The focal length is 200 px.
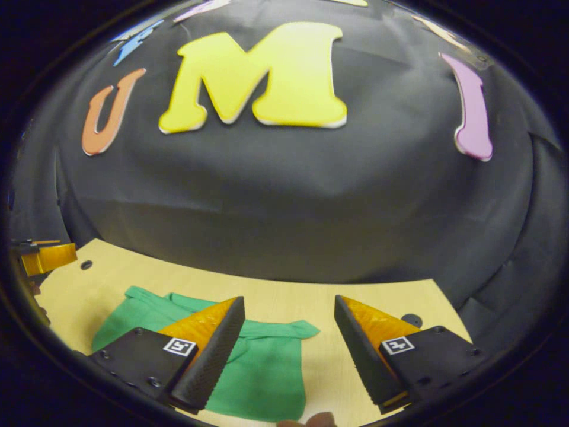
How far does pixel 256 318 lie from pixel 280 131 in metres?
0.38

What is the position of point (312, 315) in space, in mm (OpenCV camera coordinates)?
(53, 220, 310)

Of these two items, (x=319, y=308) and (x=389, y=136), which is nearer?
(x=389, y=136)

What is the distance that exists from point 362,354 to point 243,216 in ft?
1.02

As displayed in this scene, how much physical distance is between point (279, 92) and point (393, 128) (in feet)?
0.68

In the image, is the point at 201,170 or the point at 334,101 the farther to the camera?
the point at 201,170

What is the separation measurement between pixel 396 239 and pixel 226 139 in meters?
0.40

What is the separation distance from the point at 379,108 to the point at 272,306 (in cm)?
46.2

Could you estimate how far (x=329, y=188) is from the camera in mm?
310

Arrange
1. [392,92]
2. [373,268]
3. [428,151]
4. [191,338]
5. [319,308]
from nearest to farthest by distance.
[191,338], [392,92], [428,151], [319,308], [373,268]

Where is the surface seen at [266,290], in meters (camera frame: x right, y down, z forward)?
(-0.039, 0.187, 0.374)

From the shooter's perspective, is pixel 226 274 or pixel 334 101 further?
pixel 226 274

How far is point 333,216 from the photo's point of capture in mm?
331

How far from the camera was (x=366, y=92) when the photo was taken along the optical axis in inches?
9.52

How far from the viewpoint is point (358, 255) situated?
36.8 centimetres

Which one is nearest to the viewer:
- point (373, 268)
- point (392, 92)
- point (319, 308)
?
point (392, 92)

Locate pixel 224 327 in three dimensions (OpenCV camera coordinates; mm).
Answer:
(-36, 77, 91)

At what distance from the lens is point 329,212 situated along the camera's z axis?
328 mm

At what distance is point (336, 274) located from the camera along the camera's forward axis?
1.298ft

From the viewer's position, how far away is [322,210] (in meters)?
0.33

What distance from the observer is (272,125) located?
283 millimetres

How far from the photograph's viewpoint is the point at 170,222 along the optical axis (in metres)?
0.37

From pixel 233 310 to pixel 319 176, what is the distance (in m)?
0.26
